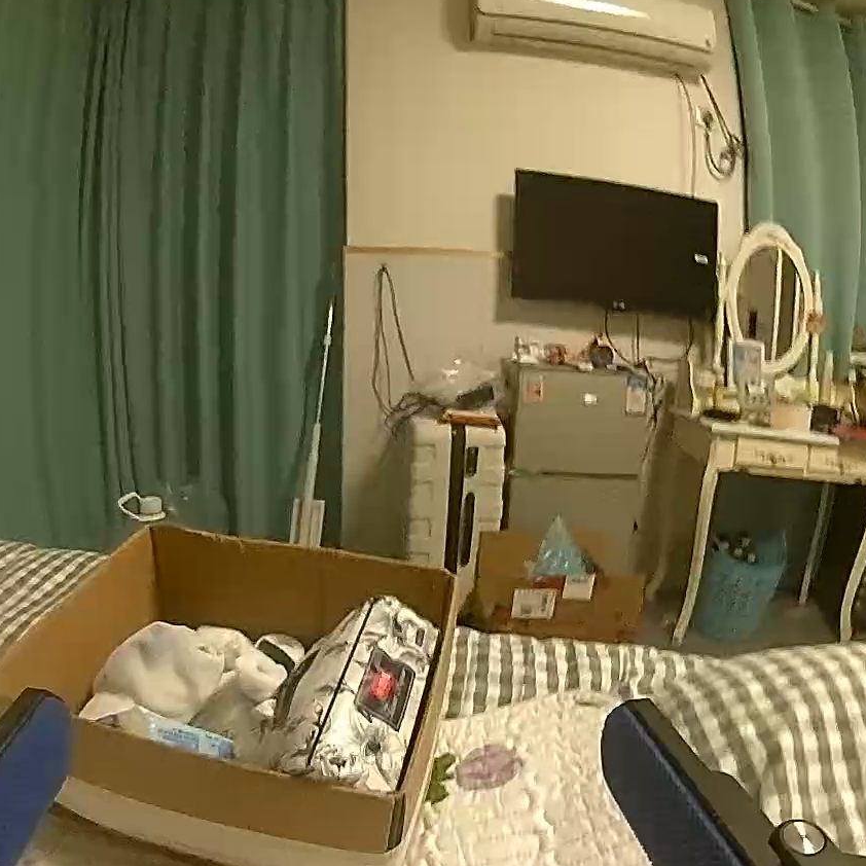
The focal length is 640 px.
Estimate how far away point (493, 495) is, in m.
1.684
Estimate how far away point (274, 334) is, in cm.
208.1
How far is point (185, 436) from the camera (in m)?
2.199
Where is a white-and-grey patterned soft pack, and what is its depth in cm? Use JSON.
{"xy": [350, 711], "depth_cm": 25.9}
